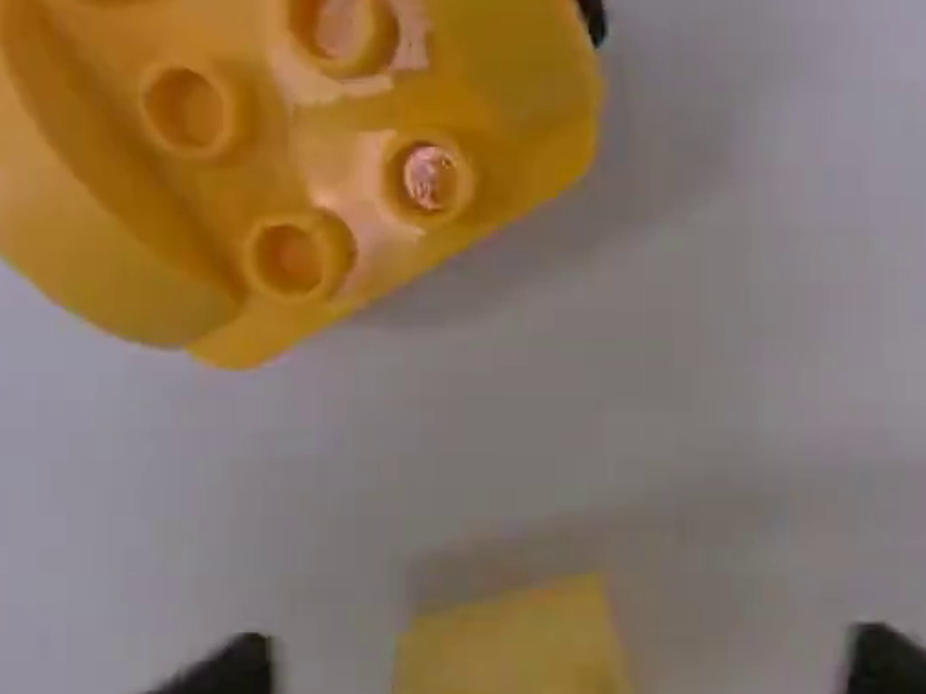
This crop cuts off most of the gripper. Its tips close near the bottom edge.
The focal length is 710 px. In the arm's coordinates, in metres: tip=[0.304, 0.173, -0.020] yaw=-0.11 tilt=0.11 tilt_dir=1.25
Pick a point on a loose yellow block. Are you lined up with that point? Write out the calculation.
Loose yellow block: at (520, 664)
Where the gripper would land: (565, 669)
Error right in the picture ≈ -0.006 m
Error up in the picture ≈ 0.000 m
Picture right, in the arm's axes = (cos(yaw), sin(yaw)) = (cos(-0.11), sin(-0.11)) = (0.994, -0.110)
Picture up, in the arm's axes = (-sin(yaw), cos(yaw)) = (0.110, 0.994)
Move = error right * picture right + error up * picture up = -0.006 * (0.994, -0.110) + 0.000 * (0.110, 0.994) = (-0.006, 0.001) m
Goal = tip + move = (0.304, 0.173) + (-0.006, 0.001) = (0.298, 0.174) m
Distance to move = sqrt((-0.006)^2 + 0.001^2) = 0.006 m
Lined up (within 0.02 m)? 0.006 < 0.02, so yes
